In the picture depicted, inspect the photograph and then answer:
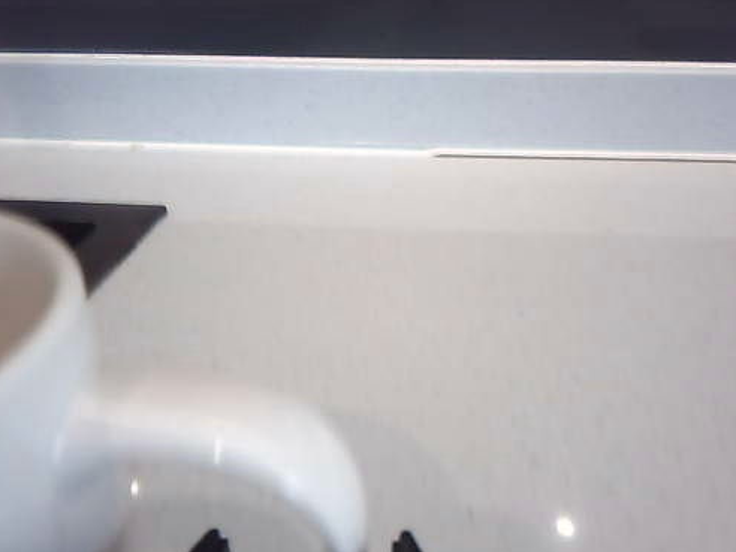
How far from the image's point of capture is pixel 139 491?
176 mm

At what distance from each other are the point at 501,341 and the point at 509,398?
3.3 centimetres

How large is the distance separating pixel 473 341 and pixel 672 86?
0.25m

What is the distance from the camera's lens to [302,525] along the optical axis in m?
0.16

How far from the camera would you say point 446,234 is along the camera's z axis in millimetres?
325

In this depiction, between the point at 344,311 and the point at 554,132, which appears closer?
the point at 344,311

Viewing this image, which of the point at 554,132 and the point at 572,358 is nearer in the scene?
the point at 572,358

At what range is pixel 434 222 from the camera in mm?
338

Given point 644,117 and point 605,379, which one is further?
point 644,117

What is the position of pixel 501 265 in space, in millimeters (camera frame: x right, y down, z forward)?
(58, -5, 295)

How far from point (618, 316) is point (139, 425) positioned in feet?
0.57

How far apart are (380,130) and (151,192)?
143 mm

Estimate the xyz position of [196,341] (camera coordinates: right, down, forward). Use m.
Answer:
(-0.061, 0.023, 0.242)

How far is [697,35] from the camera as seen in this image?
0.40 m

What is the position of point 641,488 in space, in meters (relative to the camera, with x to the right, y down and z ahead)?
(0.071, 0.055, 0.175)

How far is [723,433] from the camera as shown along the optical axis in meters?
0.20

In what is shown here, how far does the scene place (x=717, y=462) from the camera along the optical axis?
0.18 m

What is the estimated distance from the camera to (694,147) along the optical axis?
1.348 ft

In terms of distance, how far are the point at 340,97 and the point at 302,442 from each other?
0.28 meters

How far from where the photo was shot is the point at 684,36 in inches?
15.80

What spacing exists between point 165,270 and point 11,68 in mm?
230

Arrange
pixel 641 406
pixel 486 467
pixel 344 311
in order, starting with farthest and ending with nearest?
pixel 344 311, pixel 641 406, pixel 486 467

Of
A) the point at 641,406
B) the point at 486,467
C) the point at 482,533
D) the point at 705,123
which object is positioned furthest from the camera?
the point at 705,123
